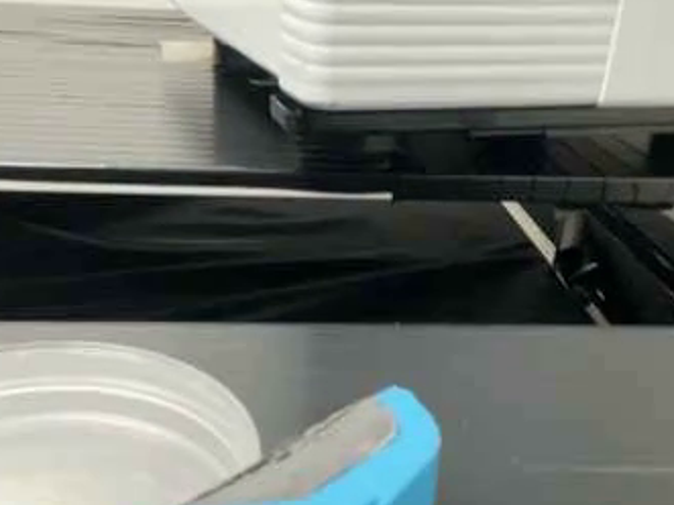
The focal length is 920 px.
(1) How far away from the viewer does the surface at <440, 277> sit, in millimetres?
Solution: Around 742 mm.
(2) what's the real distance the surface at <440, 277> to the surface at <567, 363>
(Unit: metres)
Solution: Around 0.481 m.
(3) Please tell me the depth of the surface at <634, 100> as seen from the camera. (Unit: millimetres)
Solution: Around 383 mm.
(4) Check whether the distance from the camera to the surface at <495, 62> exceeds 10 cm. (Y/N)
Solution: Y.
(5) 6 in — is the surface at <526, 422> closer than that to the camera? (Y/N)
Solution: N.
